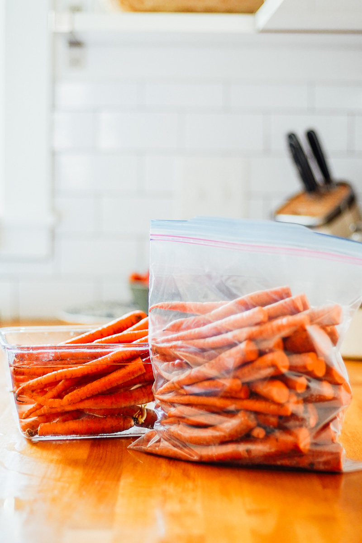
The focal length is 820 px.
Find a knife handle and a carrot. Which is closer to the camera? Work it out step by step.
Knife handle: at (302, 164), depth ≈ 151.9 cm
Carrot: at (248, 333), depth ≈ 86.1 cm
Compare the depths: 86.1 < 151.9
Closer: carrot
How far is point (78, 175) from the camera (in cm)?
164.7
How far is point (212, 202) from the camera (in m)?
1.655
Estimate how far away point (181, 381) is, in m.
0.891
